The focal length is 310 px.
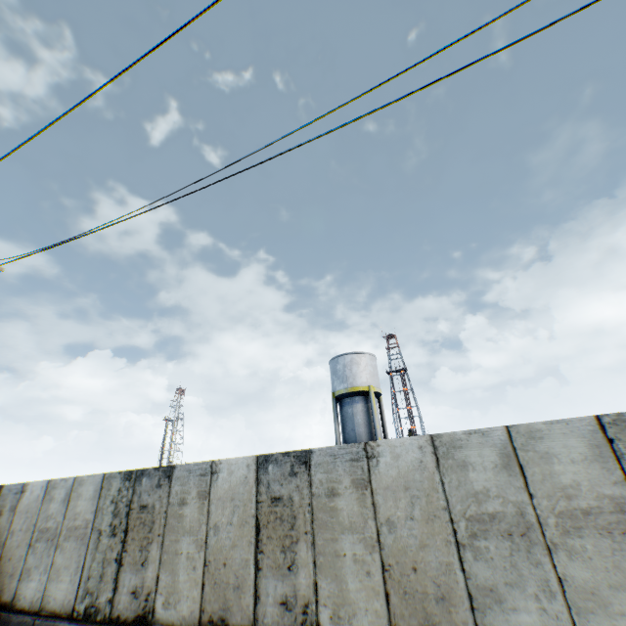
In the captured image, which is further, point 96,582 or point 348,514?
point 96,582

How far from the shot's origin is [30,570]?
8.19m

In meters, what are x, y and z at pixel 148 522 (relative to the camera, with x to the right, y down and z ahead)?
(-3.84, 4.89, 7.30)

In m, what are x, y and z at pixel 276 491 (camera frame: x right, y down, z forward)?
(-0.74, 3.62, 6.34)

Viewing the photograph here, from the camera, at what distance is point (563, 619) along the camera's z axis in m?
4.07

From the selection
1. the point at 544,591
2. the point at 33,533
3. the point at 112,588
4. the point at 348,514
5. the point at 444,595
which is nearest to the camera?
the point at 544,591

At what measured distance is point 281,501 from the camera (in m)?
6.22

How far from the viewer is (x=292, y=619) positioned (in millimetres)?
5312

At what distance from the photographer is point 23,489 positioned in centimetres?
966

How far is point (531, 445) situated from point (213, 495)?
6267mm

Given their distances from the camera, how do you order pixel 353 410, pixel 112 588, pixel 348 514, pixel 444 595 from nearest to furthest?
pixel 444 595
pixel 348 514
pixel 112 588
pixel 353 410

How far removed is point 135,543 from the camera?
7215 mm

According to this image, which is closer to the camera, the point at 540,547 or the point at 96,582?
the point at 540,547

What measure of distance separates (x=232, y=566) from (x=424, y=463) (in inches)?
168

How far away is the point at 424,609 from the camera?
4672 mm

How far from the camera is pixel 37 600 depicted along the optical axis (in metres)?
7.71

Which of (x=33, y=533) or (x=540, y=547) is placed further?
(x=33, y=533)

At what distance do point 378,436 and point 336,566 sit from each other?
18643 mm

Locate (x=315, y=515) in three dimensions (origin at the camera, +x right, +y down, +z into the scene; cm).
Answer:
(5, 379, 584)

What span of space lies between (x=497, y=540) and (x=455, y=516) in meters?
0.59

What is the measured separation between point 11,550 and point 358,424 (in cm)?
1927

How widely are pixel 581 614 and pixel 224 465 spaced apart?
627 centimetres

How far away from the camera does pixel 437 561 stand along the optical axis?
190 inches
